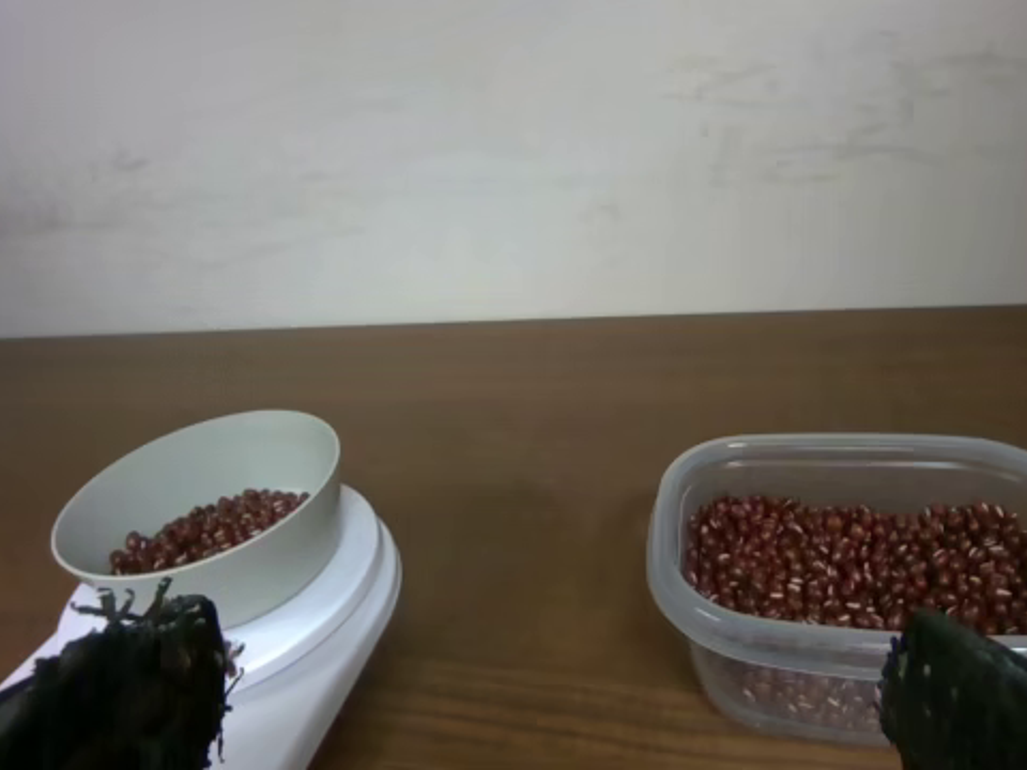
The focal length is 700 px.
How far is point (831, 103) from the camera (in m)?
0.529
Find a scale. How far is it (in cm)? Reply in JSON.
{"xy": [307, 642], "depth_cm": 28.7}
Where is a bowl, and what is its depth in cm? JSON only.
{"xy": [255, 450], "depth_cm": 36.2}
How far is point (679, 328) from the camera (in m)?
0.603
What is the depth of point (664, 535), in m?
0.263
